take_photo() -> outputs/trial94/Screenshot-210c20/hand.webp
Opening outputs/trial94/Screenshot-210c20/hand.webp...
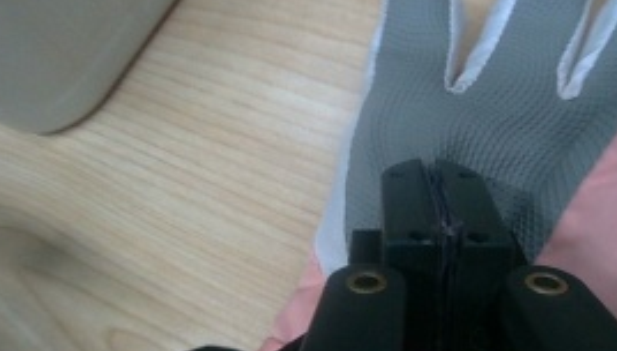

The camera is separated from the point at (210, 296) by 16 cm.
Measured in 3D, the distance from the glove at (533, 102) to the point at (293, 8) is 12 cm.
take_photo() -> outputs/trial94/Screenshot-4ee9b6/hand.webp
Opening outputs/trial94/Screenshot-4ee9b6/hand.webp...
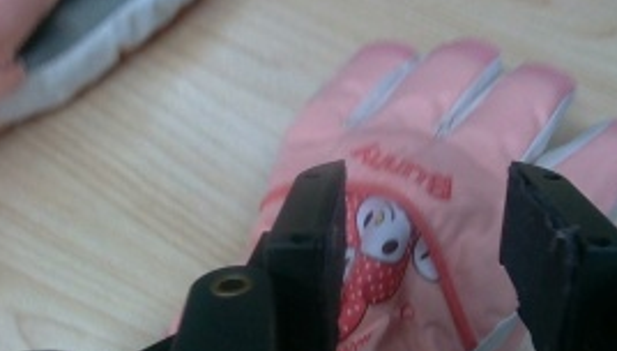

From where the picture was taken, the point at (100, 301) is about 18 cm away.
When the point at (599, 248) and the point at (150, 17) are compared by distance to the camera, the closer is the point at (599, 248).
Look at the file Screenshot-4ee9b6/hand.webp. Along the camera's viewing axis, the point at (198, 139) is 20 cm out.
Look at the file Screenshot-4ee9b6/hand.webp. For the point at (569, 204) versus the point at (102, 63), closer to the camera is the point at (569, 204).
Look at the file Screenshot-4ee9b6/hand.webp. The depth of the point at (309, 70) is 21 cm.
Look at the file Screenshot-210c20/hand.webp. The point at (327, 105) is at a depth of 18 cm.
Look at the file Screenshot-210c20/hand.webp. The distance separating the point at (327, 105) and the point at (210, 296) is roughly 8 cm.
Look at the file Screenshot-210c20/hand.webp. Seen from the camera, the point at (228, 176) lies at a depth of 18 cm.
